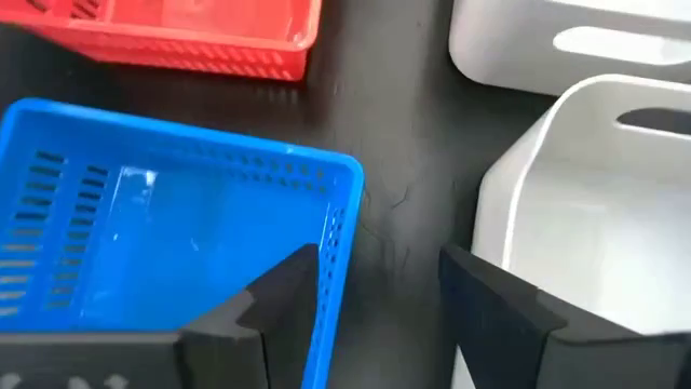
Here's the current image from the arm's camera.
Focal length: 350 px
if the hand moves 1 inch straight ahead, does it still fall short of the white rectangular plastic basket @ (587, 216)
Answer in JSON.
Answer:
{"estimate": true}
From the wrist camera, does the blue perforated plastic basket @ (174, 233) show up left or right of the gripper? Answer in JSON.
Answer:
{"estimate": "left"}
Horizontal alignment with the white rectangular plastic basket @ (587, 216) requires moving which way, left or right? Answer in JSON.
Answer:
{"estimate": "right"}
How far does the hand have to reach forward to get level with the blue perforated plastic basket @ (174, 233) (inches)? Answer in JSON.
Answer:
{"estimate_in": 2.9}
